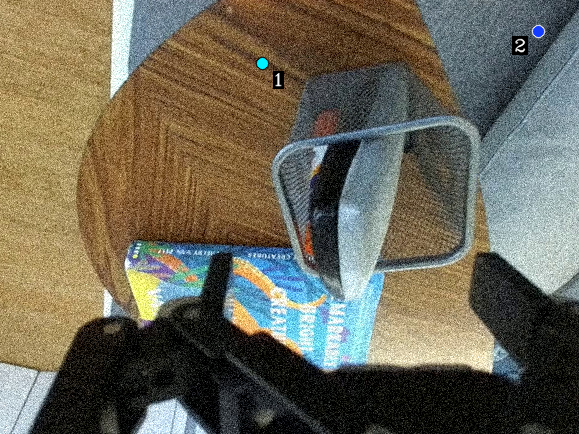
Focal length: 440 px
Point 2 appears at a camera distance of 72 cm.
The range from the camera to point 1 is 29 cm.
